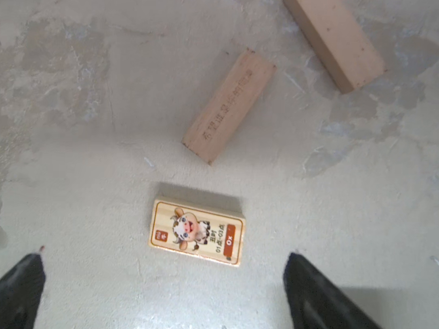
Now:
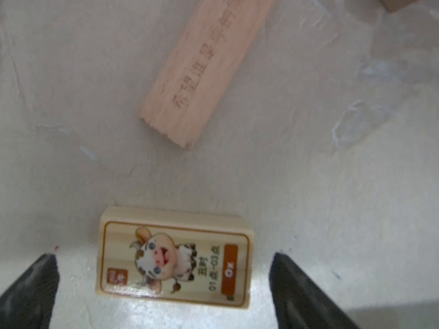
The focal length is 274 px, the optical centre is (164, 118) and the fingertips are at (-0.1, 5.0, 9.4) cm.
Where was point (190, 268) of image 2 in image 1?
[205, 236]
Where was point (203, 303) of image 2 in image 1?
[211, 259]
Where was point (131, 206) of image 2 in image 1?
[172, 197]
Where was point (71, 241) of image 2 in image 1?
[133, 215]
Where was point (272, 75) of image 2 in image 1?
[266, 125]
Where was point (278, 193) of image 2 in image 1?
[265, 200]
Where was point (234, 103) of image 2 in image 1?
[240, 140]
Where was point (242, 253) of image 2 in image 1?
[237, 231]
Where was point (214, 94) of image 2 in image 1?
[227, 134]
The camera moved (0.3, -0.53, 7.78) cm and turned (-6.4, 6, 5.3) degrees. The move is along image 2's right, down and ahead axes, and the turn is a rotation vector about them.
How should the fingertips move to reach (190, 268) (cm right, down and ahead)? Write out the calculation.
In image 1: (205, 236)
Lens distortion: small
Without the rotation = (205, 236) rotated by (6.4, -6, -5.3) degrees = (184, 197)
Parallax in y = 197 - 268 = -71 px
Pixels from centre = 197 - 118 = 79 px
Depth = (focal length · move down - pixels from centre · move ahead) / parallax = (274 · (-0.53) - 79 · 7.78) / (-71) = (-145.22 - 614.62) / (-71) = -759.84 / (-71) = 10.7 cm
Right of the camera ≈ 1.0 cm
Down from the camera ≈ 5.5 cm
From the fingertips = (right, down, depth) - fingertips = (1.0, 5.5, 10.7) - (-0.1, 5.0, 9.4) = (1.1, 0.5, 1.3) cm
Is that point where the fingertips would close? maybe
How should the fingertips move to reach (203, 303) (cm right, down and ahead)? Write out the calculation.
In image 1: (211, 259)
Lens distortion: small
Without the rotation = (211, 259) rotated by (6.4, -6, -5.3) degrees = (191, 217)
Parallax in y = 217 - 303 = -86 px
Pixels from centre = 217 - 118 = 99 px
Depth = (focal length · move down - pixels from centre · move ahead) / parallax = (274 · (-0.53) - 99 · 7.78) / (-86) = (-145.22 - 770.22) / (-86) = -915.44 / (-86) = 10.6 cm
Right of the camera ≈ 1.5 cm
Down from the camera ≈ 6.7 cm
From the fingertips = (right, down, depth) - fingertips = (1.5, 6.7, 10.6) - (-0.1, 5.0, 9.4) = (1.6, 1.7, 1.2) cm
Is that point where the fingertips would close? no
